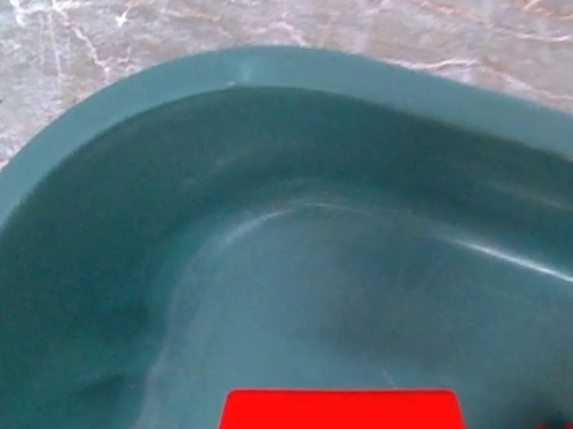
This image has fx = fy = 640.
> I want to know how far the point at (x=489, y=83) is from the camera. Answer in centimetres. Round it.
Around 14 centimetres.
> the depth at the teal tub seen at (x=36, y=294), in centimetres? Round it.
Around 10 centimetres.
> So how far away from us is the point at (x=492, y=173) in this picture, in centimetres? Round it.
Around 10 centimetres.
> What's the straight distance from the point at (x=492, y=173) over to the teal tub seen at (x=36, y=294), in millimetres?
Around 73 millimetres.
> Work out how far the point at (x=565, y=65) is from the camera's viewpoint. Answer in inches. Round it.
Around 6 inches.
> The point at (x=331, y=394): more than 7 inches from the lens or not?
No.
